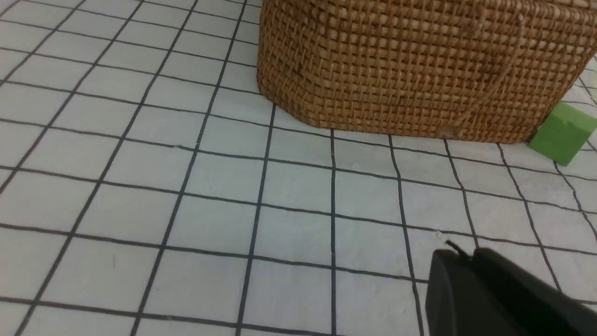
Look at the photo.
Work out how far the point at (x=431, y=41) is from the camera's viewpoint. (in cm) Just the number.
28.6
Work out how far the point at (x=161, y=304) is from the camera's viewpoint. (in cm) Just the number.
20.8
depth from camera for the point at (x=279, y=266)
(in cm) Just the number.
23.6
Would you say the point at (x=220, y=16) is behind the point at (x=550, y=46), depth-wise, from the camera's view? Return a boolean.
true
